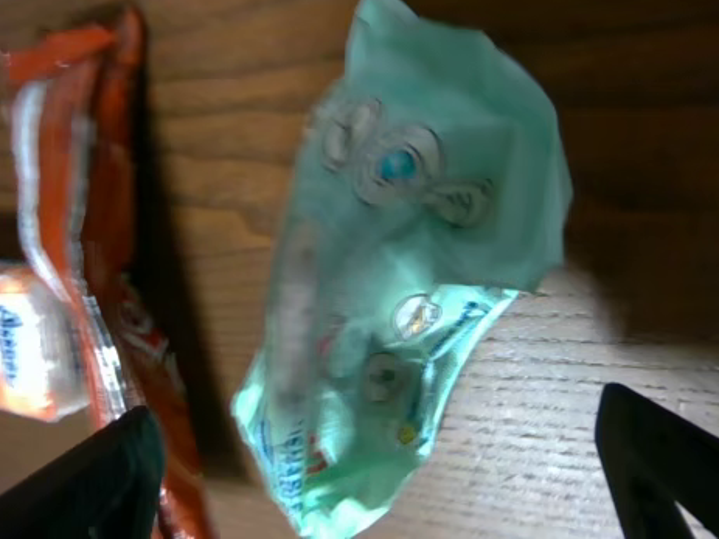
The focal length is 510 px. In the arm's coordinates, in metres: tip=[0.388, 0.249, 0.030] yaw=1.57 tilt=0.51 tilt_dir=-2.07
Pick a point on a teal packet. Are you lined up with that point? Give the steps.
Teal packet: at (423, 230)
Where the gripper would land: (386, 418)
Error right in the picture: about 0.011 m
Error up in the picture: about 0.041 m
Picture right, in the arm's axes = (cos(yaw), sin(yaw)) = (cos(1.57), sin(1.57)) = (0.001, 1.000)
Picture up, in the arm's axes = (-sin(yaw), cos(yaw)) = (-1.000, 0.001)
Move = error right * picture right + error up * picture up = 0.011 * (0.001, 1.000) + 0.041 * (-1.000, 0.001) = (-0.041, 0.011) m
Goal = tip + move = (0.388, 0.249) + (-0.041, 0.011) = (0.347, 0.260) m
Distance to move = sqrt((-0.041)^2 + 0.011^2) = 0.042 m
Lined up (within 0.02 m)? 0.042 >= 0.02, so no
